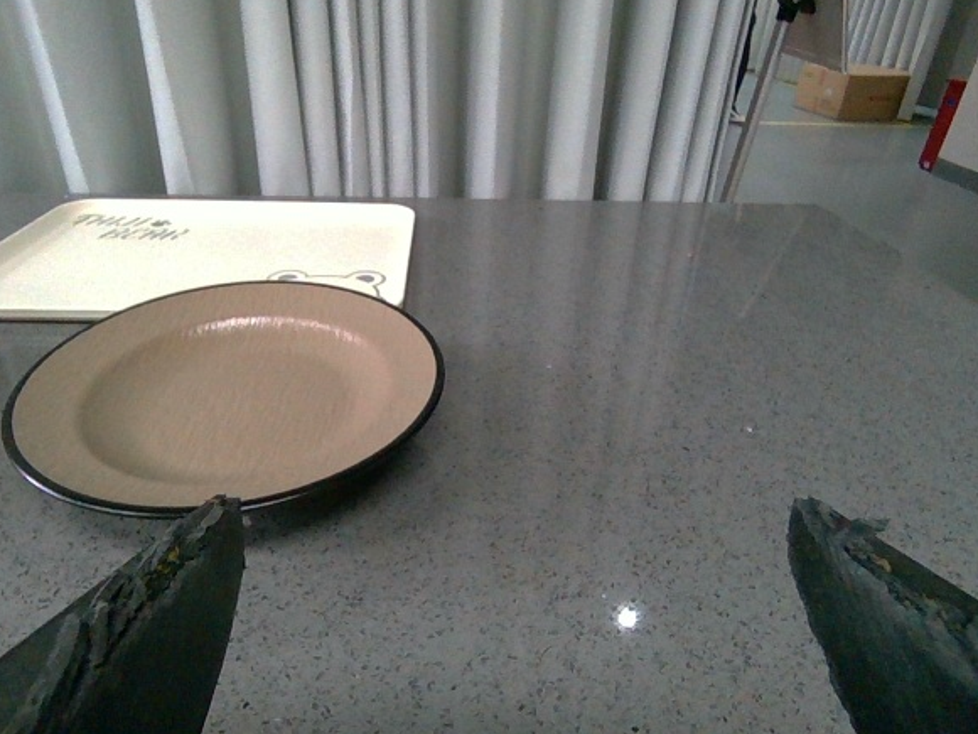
is the gripper right of the small specular hotspot at (629, 616) -> No
What is the vertical displacement of the small specular hotspot at (629, 616) from the gripper axis in the end effector's frame? A rough figure will do. Don't use digits. -> Seventeen centimetres down
Looking at this photo, what's the depth of the small specular hotspot at (629, 616)? A rough figure will do. Don't use digits. -> Twenty-nine centimetres
